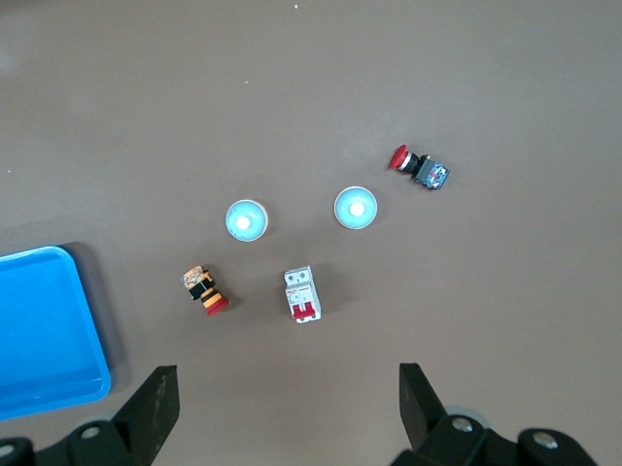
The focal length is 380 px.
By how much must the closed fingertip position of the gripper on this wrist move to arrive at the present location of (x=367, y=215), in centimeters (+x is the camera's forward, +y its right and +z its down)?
(38.8, 9.1, -8.8)

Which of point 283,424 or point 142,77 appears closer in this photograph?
point 142,77

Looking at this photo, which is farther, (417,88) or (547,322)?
(547,322)

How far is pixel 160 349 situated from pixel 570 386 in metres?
0.667

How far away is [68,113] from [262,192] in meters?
0.326

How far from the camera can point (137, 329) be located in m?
0.618

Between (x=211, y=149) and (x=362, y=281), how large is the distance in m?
0.309

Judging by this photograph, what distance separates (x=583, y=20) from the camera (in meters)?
0.520

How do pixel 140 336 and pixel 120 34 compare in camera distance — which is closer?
pixel 120 34

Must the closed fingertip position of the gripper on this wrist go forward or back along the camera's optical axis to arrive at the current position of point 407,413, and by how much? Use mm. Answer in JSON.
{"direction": "back", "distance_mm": 25}

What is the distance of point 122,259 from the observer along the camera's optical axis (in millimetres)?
603

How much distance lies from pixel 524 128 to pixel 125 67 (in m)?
0.599

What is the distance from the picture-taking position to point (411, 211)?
57.0 cm

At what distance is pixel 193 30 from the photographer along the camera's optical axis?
0.550 metres

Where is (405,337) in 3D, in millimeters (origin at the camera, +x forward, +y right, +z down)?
(598, 147, 164)

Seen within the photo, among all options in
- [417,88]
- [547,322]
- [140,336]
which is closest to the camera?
[417,88]

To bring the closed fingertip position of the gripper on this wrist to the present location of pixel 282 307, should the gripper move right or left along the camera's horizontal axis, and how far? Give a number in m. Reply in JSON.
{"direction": "left", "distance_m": 0.038}

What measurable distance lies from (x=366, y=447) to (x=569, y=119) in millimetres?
601

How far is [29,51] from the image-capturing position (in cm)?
56.7

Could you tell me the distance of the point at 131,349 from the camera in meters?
0.624

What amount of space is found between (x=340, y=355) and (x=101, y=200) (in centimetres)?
45.5

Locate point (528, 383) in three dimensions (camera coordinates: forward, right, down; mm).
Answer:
(598, 345, 240)

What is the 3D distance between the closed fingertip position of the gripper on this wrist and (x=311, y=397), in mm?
503

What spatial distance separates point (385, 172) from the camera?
56.4 centimetres

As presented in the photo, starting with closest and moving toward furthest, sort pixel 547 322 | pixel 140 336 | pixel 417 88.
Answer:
pixel 417 88 → pixel 547 322 → pixel 140 336

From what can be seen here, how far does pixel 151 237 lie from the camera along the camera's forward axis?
1.955ft

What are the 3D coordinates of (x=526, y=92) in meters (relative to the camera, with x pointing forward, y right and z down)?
(0.537, 0.307, -0.205)
